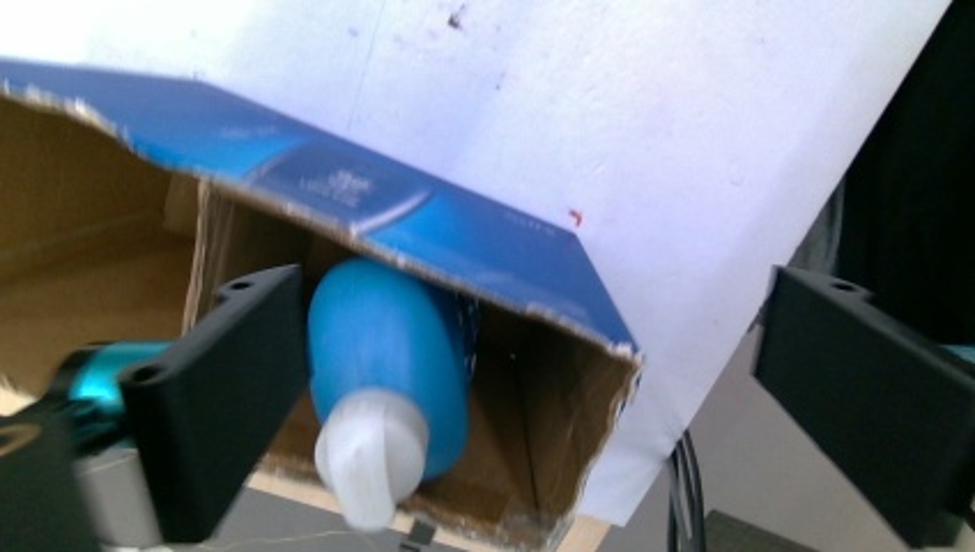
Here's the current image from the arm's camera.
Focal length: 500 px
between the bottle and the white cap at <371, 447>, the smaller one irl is the white cap.
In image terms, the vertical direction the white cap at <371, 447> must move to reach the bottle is up.
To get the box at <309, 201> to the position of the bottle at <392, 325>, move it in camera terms 2.7 centimeters right, 4.0 centimeters down and 0.1 centimeters back.
